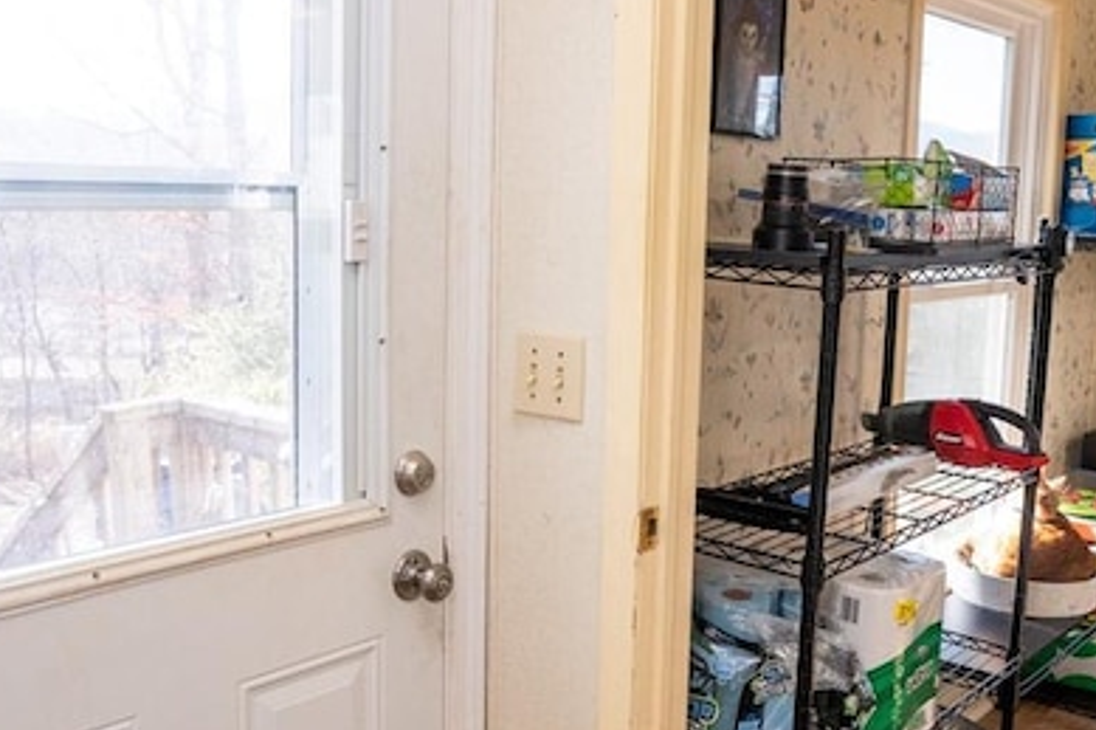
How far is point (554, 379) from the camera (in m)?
1.660
